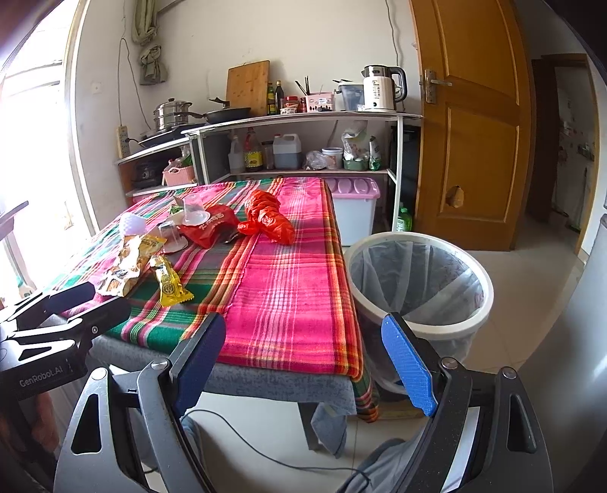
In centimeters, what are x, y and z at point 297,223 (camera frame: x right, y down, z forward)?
(-0.6, -5.2, 37.5)

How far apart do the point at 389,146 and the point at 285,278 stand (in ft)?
4.434

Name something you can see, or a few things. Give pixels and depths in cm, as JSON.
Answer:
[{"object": "lined waste bin", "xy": [417, 281], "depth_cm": 42.4}]

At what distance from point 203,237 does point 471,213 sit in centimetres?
133.6

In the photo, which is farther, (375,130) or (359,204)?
(375,130)

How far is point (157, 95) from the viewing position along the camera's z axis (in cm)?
126.7

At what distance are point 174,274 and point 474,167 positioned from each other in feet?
4.414

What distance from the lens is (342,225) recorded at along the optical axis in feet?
3.941

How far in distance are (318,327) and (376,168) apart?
1264 millimetres

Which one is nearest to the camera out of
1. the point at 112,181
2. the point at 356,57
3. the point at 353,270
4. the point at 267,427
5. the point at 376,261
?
the point at 353,270

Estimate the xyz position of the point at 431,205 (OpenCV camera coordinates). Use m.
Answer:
(0.683, -0.263, 1.084)

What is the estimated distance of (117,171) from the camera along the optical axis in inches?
45.13

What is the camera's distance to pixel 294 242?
0.321 m

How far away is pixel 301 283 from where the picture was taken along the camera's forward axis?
243mm

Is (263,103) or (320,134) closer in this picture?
(263,103)

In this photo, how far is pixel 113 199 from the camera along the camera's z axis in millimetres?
1170

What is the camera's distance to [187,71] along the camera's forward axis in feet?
3.856

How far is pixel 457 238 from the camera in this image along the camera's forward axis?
114.2 cm
